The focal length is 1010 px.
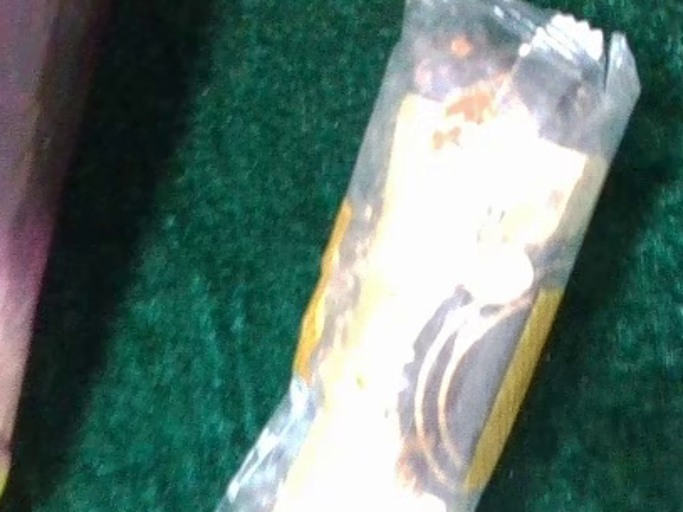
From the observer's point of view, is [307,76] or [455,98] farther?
[307,76]

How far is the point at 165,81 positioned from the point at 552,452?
4.45 inches

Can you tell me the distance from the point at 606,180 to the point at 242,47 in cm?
7.9

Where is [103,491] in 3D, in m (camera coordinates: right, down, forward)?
(-0.055, 0.054, 0.233)

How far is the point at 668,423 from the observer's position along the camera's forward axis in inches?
8.15

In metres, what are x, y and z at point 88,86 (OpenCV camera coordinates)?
(-0.050, -0.033, 0.203)

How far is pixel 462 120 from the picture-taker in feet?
0.57

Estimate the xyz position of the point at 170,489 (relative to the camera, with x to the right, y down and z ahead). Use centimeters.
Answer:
(-3.9, 5.3, 23.0)

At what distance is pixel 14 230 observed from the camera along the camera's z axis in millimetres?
196

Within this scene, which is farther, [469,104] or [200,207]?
[200,207]

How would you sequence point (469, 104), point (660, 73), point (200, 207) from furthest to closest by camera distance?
1. point (200, 207)
2. point (660, 73)
3. point (469, 104)

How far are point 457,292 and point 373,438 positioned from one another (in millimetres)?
33

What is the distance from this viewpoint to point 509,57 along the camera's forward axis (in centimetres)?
17.7

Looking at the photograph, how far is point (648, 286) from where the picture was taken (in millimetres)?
204

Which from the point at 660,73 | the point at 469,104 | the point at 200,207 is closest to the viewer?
the point at 469,104

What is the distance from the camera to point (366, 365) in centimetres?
18.5

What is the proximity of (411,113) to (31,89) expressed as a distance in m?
0.07

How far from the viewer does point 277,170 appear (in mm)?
214

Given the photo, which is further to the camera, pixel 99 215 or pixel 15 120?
pixel 99 215

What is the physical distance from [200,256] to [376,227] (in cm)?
5.1

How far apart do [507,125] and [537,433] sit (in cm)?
7.3

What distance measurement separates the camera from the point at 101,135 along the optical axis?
21.9 centimetres

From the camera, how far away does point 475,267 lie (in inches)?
6.96
